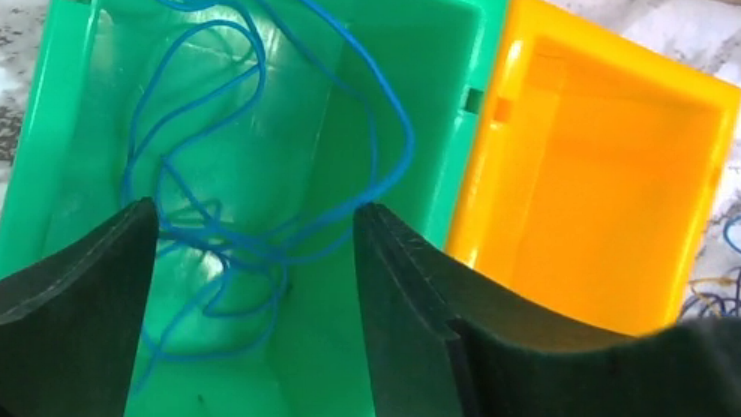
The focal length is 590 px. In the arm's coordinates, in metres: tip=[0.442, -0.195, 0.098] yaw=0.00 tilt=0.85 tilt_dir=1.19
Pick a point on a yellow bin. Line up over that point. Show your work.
Yellow bin: at (602, 144)
Spot straight below the gripper: (187, 175)
Error right in the picture ≈ 0.177 m
Error up in the picture ≈ 0.007 m
Picture right, in the arm's axes = (cos(yaw), sin(yaw)) = (cos(0.00), sin(0.00)) = (1.000, 0.000)
Picture up, in the arm's axes = (-sin(yaw), cos(yaw)) = (0.000, 1.000)
Move = error right × picture right + error up × picture up = 0.177 × (1.000, 0.000) + 0.007 × (0.000, 1.000) = (0.177, 0.007) m
Goal = tip + move = (0.442, -0.195) + (0.177, 0.007) = (0.619, -0.188) m
Length of the move = √(0.177² + 0.007²) = 0.177 m
Lined up before the move (within 0.02 m)? 0.177 ≥ 0.02, so no
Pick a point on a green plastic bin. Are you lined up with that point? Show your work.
Green plastic bin: at (291, 399)
Spot straight below the gripper: (187, 175)
Error right in the picture ≈ 0.030 m
Error up in the picture ≈ -0.081 m
Picture right, in the arm's axes = (cos(yaw), sin(yaw)) = (cos(0.00), sin(0.00)) = (1.000, 0.000)
Picture up, in the arm's axes = (-sin(yaw), cos(yaw)) = (0.000, 1.000)
Move = error right × picture right + error up × picture up = 0.030 × (1.000, 0.000) + (-0.081) × (0.000, 1.000) = (0.030, -0.081) m
Goal = tip + move = (0.442, -0.195) + (0.030, -0.081) = (0.472, -0.276) m
Length of the move = √(0.030² + (-0.081)²) = 0.086 m
Lined up (within 0.02 m)? 0.086 ≥ 0.02, so no
